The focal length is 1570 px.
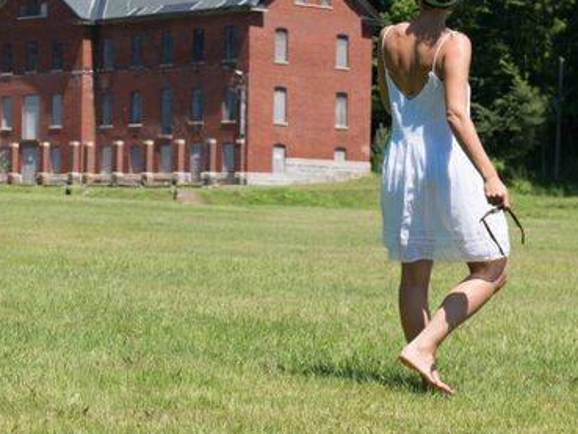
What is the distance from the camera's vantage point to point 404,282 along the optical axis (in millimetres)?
9207

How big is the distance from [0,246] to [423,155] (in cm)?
1384

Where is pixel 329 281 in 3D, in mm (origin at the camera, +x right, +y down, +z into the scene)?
(451, 713, 17614)

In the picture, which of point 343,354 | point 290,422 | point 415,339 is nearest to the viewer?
point 290,422

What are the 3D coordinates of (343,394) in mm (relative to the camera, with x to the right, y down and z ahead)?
(288, 933, 8390)

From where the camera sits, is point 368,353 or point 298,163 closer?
point 368,353

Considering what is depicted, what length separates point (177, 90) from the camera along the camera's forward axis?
79106 mm

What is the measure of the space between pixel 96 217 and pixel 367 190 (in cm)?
3251

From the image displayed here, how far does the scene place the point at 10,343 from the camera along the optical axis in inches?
392

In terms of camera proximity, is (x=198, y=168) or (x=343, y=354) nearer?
(x=343, y=354)

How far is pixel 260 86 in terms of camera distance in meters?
76.0

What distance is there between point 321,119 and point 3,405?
71.2 meters

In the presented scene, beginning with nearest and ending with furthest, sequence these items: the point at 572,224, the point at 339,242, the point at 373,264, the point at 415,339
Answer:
1. the point at 415,339
2. the point at 373,264
3. the point at 339,242
4. the point at 572,224

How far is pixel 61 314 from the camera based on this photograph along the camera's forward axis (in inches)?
477

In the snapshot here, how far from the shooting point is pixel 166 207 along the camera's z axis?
159ft

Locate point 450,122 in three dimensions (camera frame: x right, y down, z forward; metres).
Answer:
(0.89, -0.52, 8.77)

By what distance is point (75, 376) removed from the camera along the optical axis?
8.49 meters

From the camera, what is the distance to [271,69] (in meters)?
76.4

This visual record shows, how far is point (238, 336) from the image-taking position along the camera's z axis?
11.0 meters

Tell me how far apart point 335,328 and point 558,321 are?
243cm

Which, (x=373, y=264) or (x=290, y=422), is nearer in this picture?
(x=290, y=422)

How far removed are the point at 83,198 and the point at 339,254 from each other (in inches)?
1417

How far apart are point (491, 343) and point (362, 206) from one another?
48.2 metres
